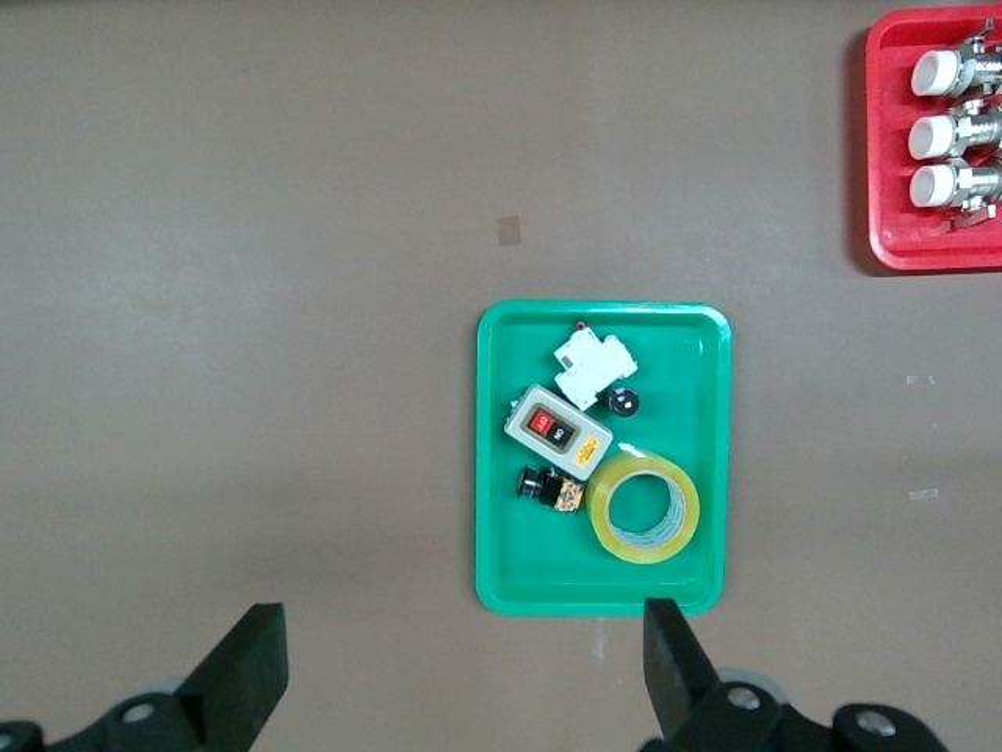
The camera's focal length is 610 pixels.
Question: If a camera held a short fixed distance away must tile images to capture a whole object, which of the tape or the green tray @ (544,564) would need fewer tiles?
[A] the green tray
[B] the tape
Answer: B

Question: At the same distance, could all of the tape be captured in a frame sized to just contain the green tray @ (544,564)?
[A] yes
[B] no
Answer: A

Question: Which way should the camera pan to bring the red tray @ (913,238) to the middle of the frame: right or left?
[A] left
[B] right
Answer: B

